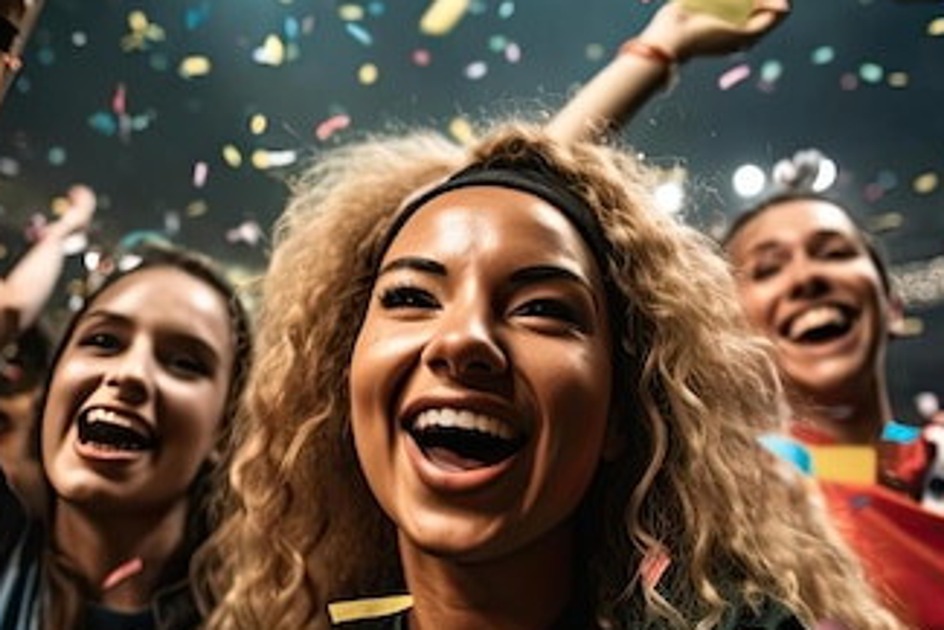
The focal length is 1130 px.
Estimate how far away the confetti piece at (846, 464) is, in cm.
80.7
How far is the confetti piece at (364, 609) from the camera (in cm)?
62.0
